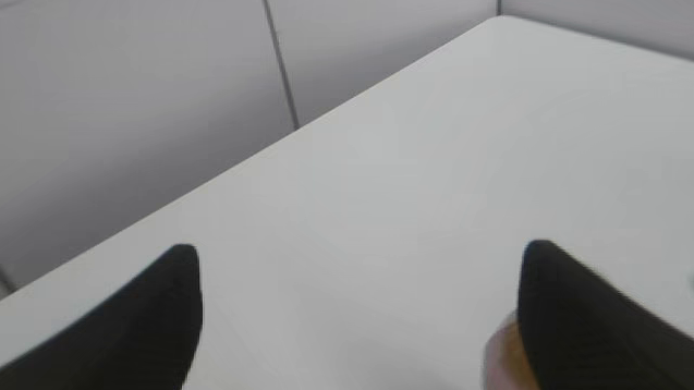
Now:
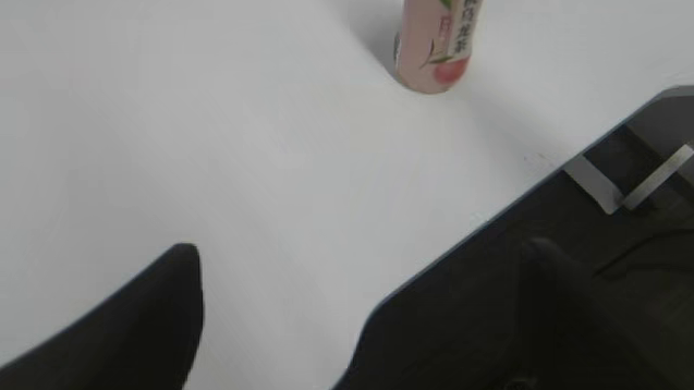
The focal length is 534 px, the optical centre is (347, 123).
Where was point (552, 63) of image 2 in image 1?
out of view
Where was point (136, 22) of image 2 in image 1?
out of view
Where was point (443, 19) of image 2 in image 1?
out of view
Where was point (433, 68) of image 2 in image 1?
out of view
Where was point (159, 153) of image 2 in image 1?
out of view
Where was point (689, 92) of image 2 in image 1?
out of view
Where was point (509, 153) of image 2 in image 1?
out of view
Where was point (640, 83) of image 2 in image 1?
out of view
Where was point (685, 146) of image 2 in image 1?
out of view
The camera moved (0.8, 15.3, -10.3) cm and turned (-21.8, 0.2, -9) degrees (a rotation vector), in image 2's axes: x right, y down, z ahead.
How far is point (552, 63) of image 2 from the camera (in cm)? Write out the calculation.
Same point in image 1: out of view, so can't triangulate
Depth ≈ 42.8 cm
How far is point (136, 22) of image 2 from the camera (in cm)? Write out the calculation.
Same point in image 1: out of view, so can't triangulate
Depth ≈ 46.7 cm
